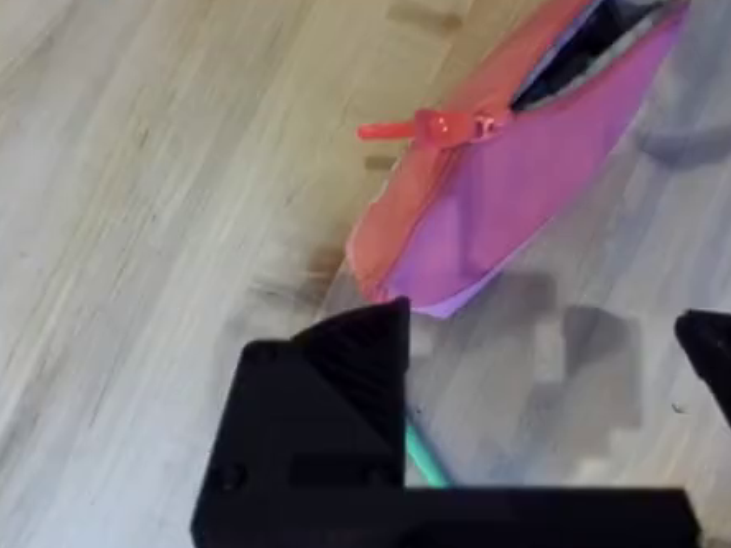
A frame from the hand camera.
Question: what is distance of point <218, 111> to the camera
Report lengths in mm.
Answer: 383 millimeters.

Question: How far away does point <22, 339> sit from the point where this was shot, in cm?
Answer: 37.7 centimeters.

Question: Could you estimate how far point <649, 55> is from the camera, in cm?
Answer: 28.5 centimeters.

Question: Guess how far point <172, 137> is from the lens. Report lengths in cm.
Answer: 38.4 centimeters.

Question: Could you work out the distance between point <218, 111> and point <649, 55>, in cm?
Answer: 25.0 centimeters.

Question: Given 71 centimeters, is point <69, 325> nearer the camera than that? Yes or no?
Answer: Yes.

